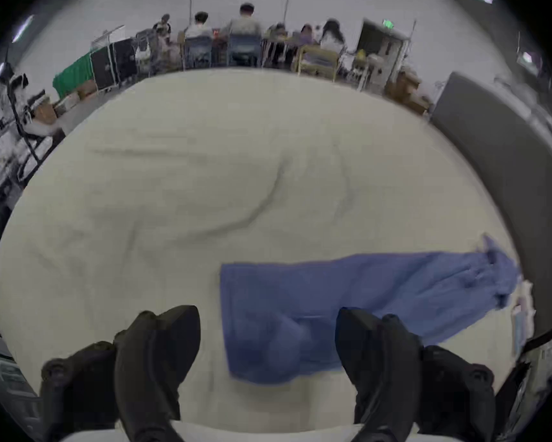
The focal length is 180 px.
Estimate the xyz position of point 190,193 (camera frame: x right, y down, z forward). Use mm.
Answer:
(-118, -39, 232)

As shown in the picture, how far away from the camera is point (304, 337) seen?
156 millimetres

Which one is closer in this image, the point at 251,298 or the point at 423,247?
the point at 251,298

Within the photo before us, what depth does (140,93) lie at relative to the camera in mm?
479

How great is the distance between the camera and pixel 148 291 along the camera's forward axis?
0.156m

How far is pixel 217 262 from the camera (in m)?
0.187

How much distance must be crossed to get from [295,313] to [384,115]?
0.838 metres

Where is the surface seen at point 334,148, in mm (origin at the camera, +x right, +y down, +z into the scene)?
(122, -150, 348)

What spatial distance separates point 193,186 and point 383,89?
7020 mm

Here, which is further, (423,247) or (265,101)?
(265,101)

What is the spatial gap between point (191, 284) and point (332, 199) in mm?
217

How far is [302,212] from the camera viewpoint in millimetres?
239

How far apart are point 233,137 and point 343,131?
0.273 m

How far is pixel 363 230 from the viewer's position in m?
0.238

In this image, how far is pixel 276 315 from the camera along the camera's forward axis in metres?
0.166

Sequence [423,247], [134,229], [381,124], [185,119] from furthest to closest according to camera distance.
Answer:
1. [381,124]
2. [185,119]
3. [423,247]
4. [134,229]

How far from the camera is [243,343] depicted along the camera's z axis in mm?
148

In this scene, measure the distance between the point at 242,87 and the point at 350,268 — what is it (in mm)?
635

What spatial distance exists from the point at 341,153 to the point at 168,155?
326mm

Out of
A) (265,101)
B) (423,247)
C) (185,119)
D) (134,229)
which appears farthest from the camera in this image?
(265,101)

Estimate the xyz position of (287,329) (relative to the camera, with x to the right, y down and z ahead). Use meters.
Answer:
(0.012, 0.106, 0.158)

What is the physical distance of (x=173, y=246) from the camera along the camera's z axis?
188mm

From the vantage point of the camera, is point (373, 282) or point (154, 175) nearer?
point (373, 282)
